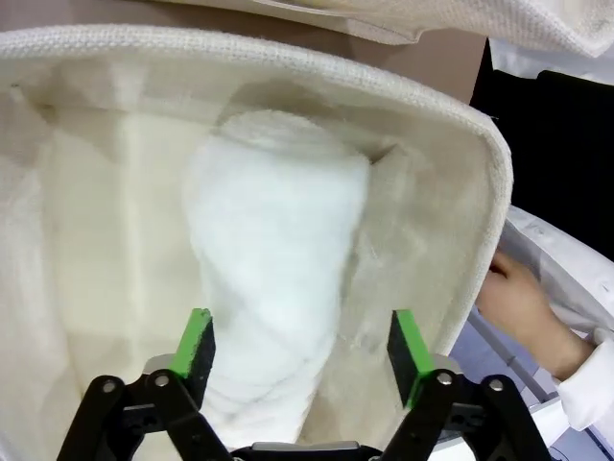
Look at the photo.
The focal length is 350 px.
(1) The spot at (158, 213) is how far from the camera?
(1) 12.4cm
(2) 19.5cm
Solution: 2
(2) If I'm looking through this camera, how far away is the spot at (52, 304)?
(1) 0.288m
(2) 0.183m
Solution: 2
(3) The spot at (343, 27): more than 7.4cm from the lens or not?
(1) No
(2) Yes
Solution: 2
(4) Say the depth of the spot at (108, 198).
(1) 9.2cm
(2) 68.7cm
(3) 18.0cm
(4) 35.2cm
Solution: 3
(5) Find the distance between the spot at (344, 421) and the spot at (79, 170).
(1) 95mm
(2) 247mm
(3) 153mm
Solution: 2
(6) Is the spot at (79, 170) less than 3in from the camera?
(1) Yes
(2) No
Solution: 2
